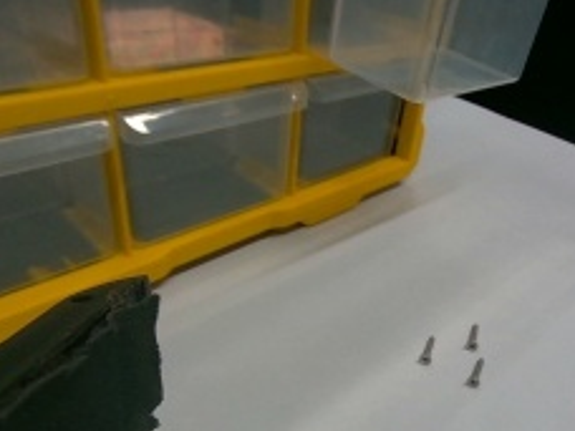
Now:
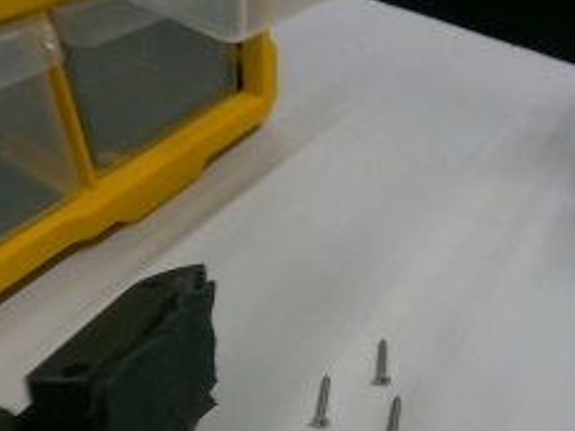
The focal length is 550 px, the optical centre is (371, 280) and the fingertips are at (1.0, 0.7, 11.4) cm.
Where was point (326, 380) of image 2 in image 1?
[432, 338]
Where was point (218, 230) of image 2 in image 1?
[364, 241]
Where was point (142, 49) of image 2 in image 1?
[332, 121]
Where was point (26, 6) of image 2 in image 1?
[295, 75]
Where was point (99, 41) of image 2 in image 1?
[326, 100]
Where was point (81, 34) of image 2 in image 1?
[317, 95]
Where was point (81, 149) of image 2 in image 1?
[294, 169]
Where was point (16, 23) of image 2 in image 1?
[288, 83]
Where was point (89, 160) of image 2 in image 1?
[296, 176]
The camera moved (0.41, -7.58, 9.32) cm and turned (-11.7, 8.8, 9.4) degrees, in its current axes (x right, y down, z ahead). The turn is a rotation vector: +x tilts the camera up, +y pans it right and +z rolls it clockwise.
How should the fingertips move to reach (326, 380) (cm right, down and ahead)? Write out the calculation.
Same point in image 1: (432, 338)
Lens distortion: small
Corrected for the turn = (432, 338) rotated by (11.7, -8.8, -9.4) degrees = (347, 222)
Shift in y = 222 - 380 = -158 px
Pixels from centre = 222 - 280 = -58 px
Depth = (focal length * move down - pixels from centre * move ahead) / shift = (550 * (-7.58) - (-58) * 9.32) / (-158) = (-4169 - (-540.56)) / (-158) = -3628.44 / (-158) = 23.0 cm
Right of the camera = (x - centre x) * depth / focal length = (326 - 371) * 23.0 / 550 = -1.9 cm
Down from the camera = (y - centre y) * depth / focal length = (380 - 280) * 23.0 / 550 = 4.2 cm
From the fingertips = (right, down, depth) - fingertips = (-1.9, 4.2, 23.0) - (1.0, 0.7, 11.4) = (-2.9, 3.5, 11.6) cm
Would the fingertips close on that exact spot? no
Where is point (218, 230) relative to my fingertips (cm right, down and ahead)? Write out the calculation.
Same point in image 1: (364, 241)
Lens distortion: small
Corrected for the turn = (364, 241) rotated by (11.7, -8.8, -9.4) degrees = (261, 133)
Shift in y = 133 - 230 = -97 px
Pixels from centre = 133 - 280 = -147 px
Depth = (focal length * move down - pixels from centre * move ahead) / shift = (550 * (-7.58) - (-147) * 9.32) / (-97) = (-4169 - (-1370.04)) / (-97) = -2798.96 / (-97) = 28.9 cm
Right of the camera = (x - centre x) * depth / focal length = (218 - 371) * 28.9 / 550 = -8.0 cm
Down from the camera = (y - centre y) * depth / focal length = (230 - 280) * 28.9 / 550 = -2.6 cm
From the fingertips = (right, down, depth) - fingertips = (-8.0, -2.6, 28.9) - (1.0, 0.7, 11.4) = (-9.0, -3.3, 17.5) cm
Would the fingertips close on that exact spot? no
